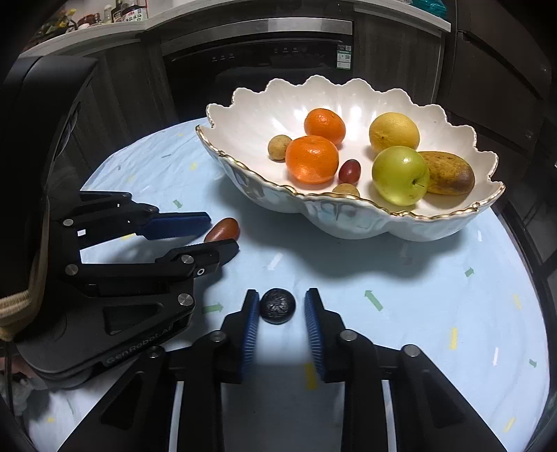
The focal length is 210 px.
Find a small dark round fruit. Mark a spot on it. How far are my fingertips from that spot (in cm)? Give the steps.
Where the fingertips would meet: pixel (283, 298), depth ~ 12.9 cm
Small dark round fruit: pixel (277, 306), depth ~ 11.7 cm
Forward = object depth - fingertip depth = 11.7 - 12.9 = -1.2 cm
Right of the fingertips ~ -0.3 cm
Down from the fingertips ~ 0.2 cm
Total distance = sqrt(forward**2 + right**2 + down**2) = sqrt((-1.2)**2 + (-0.3)**2 + 0.2**2) = 1.3 cm
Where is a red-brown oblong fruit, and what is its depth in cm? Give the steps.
Position in the image: (227, 228)
Opposite edges: (209, 230), (239, 228)
Apparent size = sqrt((239 - 209)**2 + (230 - 228)**2) = 30 px
True size ~ 2.2 cm
Distance = focal length * true size / apparent size = 210 * 2.2 / 30 = 15.4 cm
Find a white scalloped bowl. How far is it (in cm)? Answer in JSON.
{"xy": [240, 130], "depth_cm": 20.2}
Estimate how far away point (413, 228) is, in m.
0.096
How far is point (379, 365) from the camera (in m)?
0.060
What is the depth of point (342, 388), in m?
0.091
